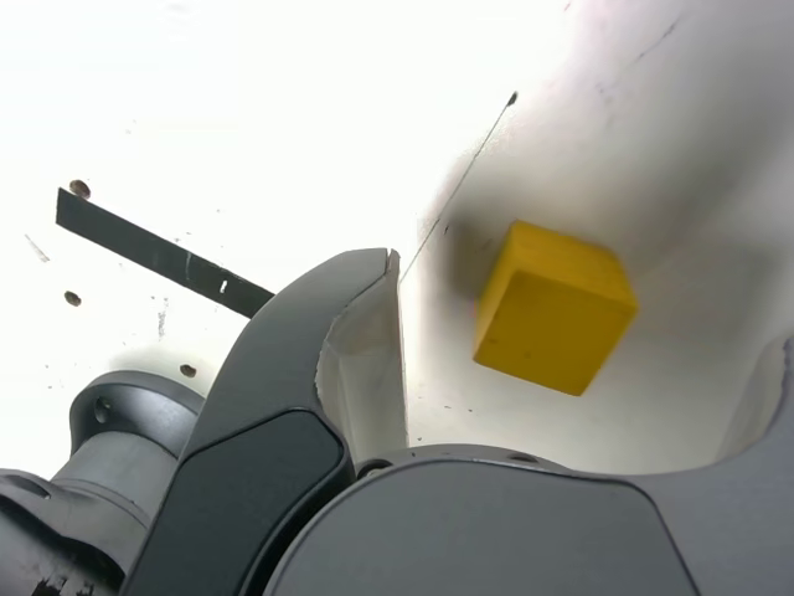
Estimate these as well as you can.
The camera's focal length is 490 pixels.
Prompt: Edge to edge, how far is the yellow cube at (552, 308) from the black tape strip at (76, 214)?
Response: 0.093 m.

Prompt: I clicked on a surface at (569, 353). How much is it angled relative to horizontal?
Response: 1 degree.

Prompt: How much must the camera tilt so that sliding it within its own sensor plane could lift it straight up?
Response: 57 degrees.

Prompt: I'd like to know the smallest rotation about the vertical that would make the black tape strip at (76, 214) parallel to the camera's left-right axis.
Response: 26 degrees.

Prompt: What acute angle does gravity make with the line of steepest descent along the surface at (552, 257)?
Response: 1 degree.

